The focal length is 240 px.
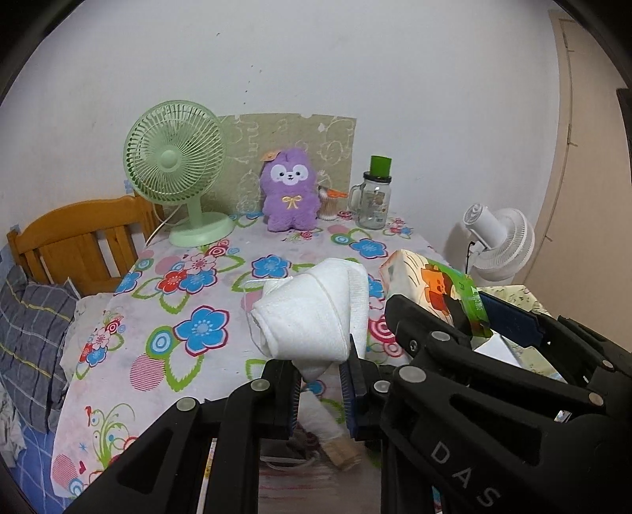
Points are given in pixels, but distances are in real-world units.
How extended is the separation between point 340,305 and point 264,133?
61.2 cm

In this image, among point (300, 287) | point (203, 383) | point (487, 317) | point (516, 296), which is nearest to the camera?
point (300, 287)

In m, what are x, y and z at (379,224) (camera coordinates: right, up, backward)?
(0.155, 0.133, -0.602)

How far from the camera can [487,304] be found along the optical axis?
0.401 ft

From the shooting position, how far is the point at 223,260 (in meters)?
0.46

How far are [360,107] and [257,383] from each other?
0.70 meters

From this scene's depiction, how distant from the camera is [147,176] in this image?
1.149 ft

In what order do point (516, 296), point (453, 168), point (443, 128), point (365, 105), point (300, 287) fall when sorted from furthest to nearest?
point (453, 168) > point (443, 128) > point (365, 105) > point (516, 296) > point (300, 287)

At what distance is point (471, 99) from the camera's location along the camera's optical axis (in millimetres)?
541

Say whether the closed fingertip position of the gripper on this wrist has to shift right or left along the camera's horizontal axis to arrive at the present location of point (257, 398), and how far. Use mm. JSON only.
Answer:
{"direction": "left", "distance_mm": 20}

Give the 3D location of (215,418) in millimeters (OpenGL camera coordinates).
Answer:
(-34, -47, -65)

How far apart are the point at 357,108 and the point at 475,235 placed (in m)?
0.55

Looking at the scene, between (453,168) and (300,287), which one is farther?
(453,168)

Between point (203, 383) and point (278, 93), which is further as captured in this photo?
point (278, 93)

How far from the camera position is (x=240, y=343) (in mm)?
298

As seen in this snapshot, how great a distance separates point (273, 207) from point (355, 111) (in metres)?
0.36

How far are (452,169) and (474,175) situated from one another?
124 millimetres

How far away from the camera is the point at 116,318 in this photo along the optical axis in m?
0.30

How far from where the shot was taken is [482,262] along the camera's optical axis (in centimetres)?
71.5

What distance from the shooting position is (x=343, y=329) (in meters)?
0.09

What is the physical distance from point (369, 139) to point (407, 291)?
0.64 meters

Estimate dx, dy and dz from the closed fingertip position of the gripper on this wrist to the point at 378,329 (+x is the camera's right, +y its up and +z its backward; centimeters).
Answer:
(8.5, -4.0, -20.3)

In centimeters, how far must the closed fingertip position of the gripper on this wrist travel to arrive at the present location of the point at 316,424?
12.7

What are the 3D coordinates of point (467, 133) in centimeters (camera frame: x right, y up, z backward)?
(51.7, 49.3, -61.8)

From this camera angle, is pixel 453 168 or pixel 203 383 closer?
pixel 203 383

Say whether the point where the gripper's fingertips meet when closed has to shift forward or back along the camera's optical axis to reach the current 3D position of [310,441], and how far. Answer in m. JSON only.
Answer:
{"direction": "forward", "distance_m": 0.061}

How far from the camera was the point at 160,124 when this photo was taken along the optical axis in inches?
11.94
